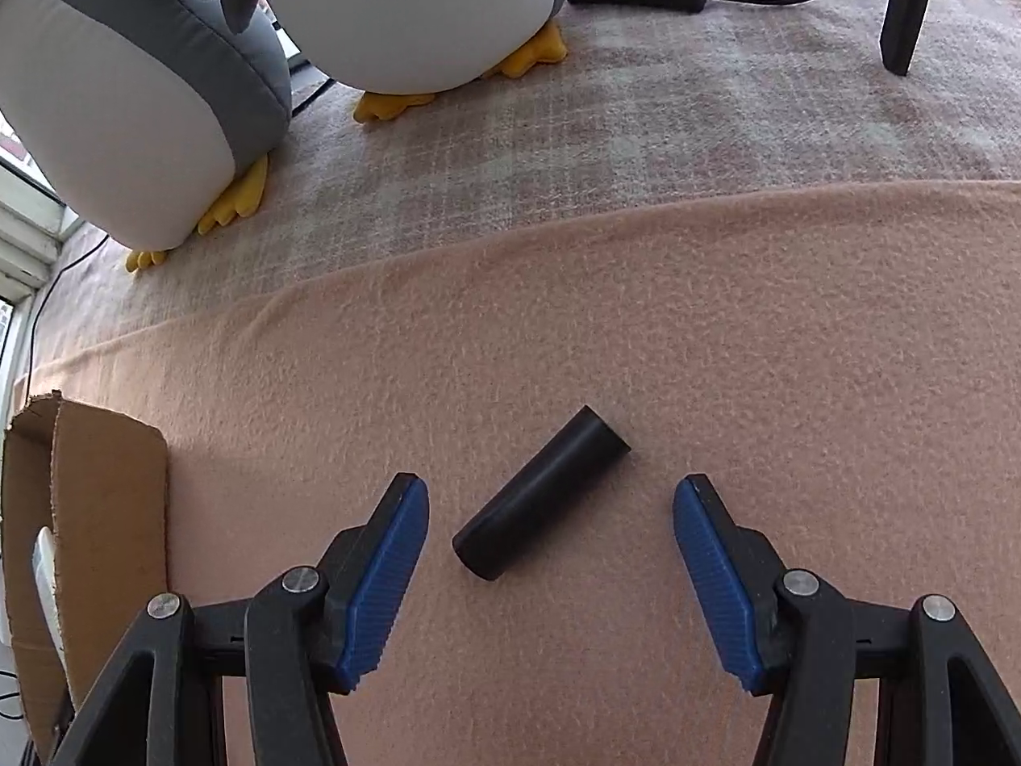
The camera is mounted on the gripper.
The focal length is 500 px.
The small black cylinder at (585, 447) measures 0.6 in across.
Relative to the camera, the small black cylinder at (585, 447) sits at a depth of 4.7 in.
